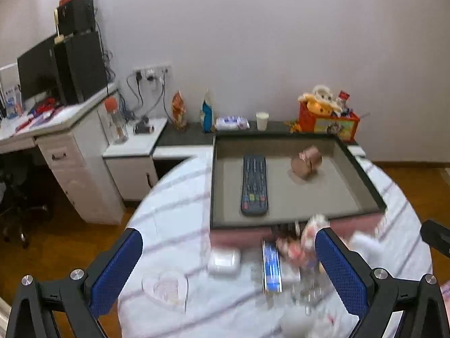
Operator: First claim: the blue pack is nearer the camera than the black remote control. Second claim: the black remote control is nearer the camera than the blue pack. Which is true, the second claim or the first claim?
Robot: the first claim
Operator: Measuring distance in pixels from the image's bottom edge, which of the black remote control or the paper cup is closer?
Robot: the black remote control
Operator: A robot must reject the incorrect claim about distance to the camera. Which does it reject: the blue pack is nearer or the paper cup is nearer?
Robot: the paper cup is nearer
